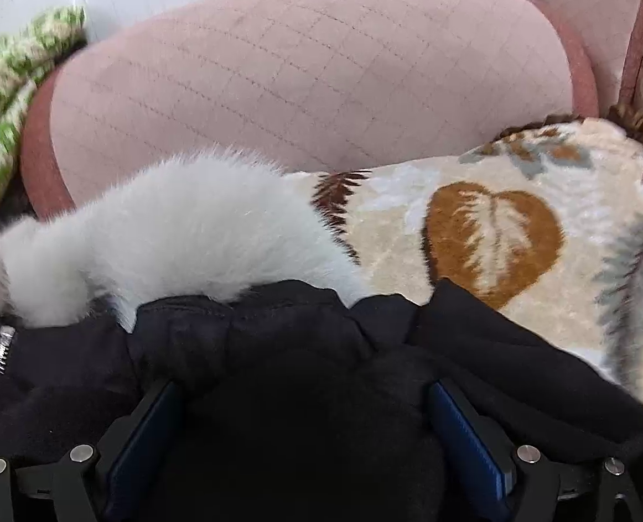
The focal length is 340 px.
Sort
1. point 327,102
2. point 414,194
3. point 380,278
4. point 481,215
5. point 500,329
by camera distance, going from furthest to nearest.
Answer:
1. point 327,102
2. point 414,194
3. point 481,215
4. point 380,278
5. point 500,329

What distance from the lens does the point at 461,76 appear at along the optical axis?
0.300m

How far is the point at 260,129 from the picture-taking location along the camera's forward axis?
0.303 m

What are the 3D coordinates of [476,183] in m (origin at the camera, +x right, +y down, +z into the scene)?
(0.137, -0.070, 0.275)

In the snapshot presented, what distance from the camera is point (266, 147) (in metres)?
0.314

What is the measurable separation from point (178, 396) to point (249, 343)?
3.2 centimetres

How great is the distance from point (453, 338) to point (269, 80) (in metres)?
0.273

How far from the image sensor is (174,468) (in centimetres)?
8.3

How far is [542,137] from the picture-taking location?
0.316m

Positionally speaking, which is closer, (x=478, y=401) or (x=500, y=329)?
(x=478, y=401)

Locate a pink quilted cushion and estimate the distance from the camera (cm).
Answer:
(311, 74), 28.6 cm

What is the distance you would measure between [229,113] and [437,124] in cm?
20.9

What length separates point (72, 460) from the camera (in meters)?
0.055

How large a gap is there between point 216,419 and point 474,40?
406mm

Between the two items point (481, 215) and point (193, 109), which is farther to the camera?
point (193, 109)

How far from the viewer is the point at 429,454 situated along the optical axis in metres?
0.090

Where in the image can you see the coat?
(300,439)

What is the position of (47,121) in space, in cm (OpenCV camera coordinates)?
(-30.3, -16.7, 26.7)

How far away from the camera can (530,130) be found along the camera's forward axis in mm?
329
